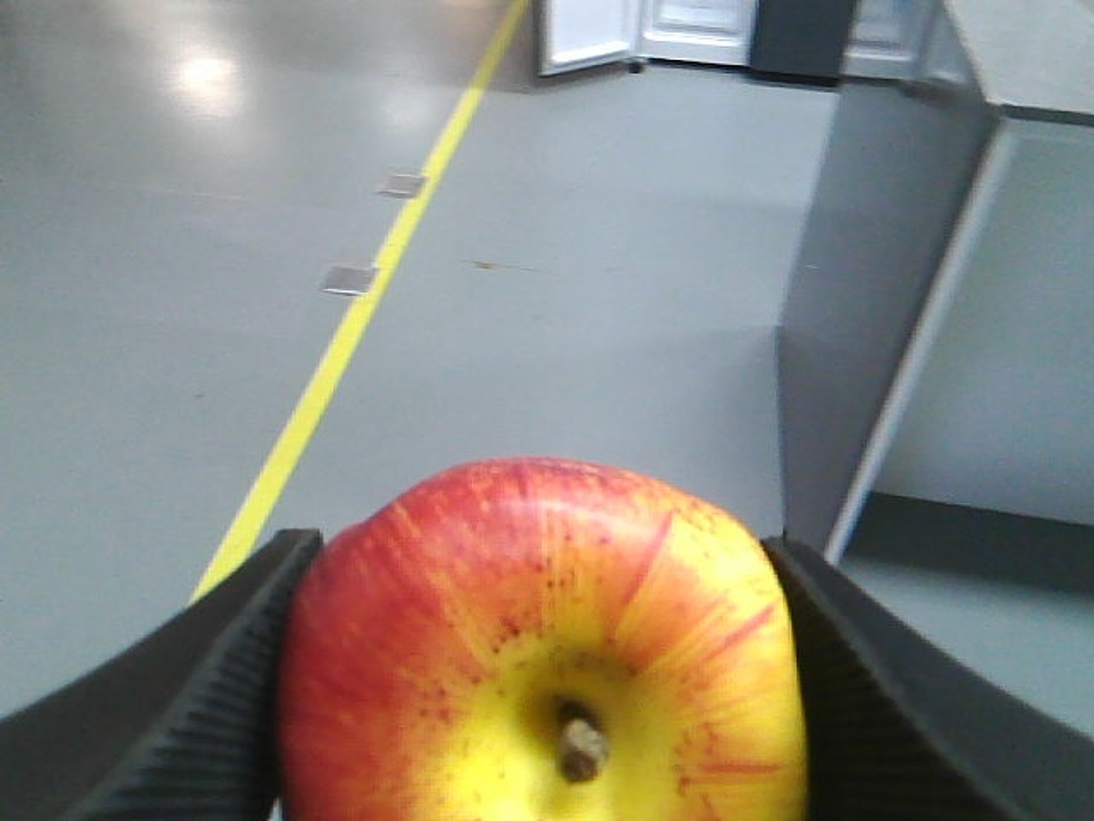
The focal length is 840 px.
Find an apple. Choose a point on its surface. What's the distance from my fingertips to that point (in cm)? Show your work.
Where the fingertips would meet: pixel (543, 593), depth ≈ 12.0 cm
Apple: pixel (544, 640), depth ≈ 9.7 cm
Ahead = object depth - fingertip depth = 9.7 - 12.0 = -2.3 cm
Right of the fingertips ≈ 0.0 cm
Down from the fingertips ≈ 0.0 cm
Total distance = √(ahead² + right² + down²) = √((-2.3)² + 0.0² + 0.0²) = 2.3 cm
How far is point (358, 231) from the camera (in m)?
2.214
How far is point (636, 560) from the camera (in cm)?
10.0
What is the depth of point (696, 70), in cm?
292.1
